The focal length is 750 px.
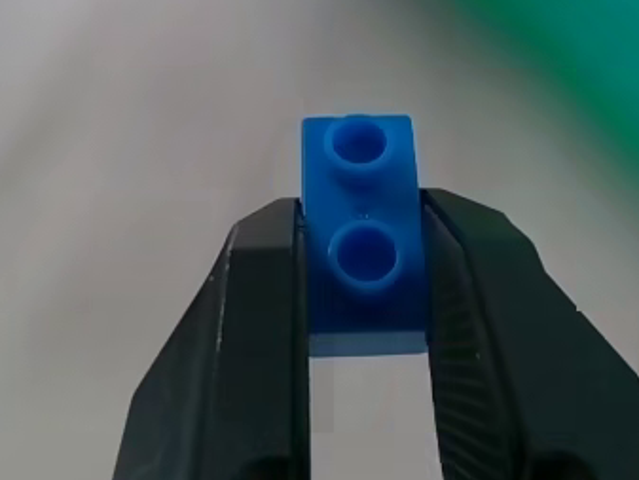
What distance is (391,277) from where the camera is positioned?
8.8 cm

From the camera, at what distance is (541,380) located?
0.064 m

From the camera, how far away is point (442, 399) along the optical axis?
0.268ft

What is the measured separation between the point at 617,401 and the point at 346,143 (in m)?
0.049

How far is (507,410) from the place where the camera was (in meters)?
0.063

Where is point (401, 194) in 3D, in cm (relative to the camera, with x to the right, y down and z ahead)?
(1.0, -0.6, 9.5)

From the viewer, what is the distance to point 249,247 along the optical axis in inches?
3.11

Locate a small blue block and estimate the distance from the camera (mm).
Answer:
(363, 222), 90 mm

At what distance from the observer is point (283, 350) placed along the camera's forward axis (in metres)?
0.067

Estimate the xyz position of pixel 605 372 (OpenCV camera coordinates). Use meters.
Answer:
(0.024, 0.011, 0.065)

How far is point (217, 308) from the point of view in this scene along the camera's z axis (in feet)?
0.236

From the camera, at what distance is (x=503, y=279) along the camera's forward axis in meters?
0.074
